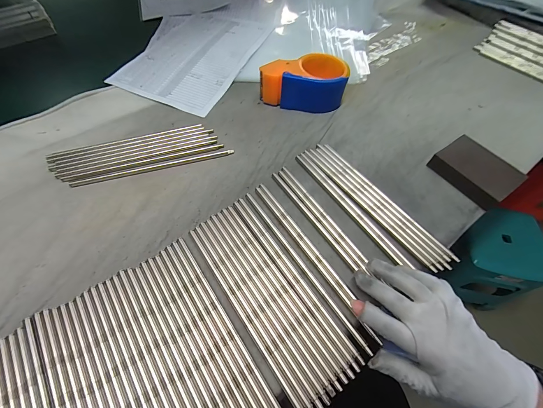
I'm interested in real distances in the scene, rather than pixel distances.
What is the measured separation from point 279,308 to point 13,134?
1.585ft

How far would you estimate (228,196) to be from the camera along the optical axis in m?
0.35

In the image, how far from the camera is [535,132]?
42.5 cm

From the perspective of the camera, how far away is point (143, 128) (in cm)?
42.0

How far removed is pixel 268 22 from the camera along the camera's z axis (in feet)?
1.88

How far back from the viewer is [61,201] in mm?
347

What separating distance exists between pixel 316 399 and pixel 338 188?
235mm

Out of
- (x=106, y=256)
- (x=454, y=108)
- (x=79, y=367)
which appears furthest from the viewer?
(x=454, y=108)

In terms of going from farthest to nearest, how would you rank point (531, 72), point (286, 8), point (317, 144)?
point (286, 8) → point (531, 72) → point (317, 144)

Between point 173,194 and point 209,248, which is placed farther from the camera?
point 173,194

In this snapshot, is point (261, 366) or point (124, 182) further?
point (124, 182)

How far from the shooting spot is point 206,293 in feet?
0.93

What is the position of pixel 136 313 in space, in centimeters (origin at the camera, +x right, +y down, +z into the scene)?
(-14.1, 11.5, 27.1)

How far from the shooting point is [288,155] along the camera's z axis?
0.39 m

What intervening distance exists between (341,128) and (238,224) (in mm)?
234

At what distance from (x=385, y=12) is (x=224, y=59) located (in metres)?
0.42

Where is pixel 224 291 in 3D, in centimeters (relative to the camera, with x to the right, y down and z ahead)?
(-5.1, 9.6, 28.5)

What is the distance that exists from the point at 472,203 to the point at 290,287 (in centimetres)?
27.1

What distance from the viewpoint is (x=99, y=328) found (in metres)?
0.27

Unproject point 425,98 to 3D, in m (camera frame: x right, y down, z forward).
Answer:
(0.270, -0.184, 0.454)

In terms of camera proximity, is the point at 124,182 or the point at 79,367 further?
the point at 124,182

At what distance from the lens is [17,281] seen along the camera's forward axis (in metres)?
0.29

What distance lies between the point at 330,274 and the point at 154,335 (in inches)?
7.64
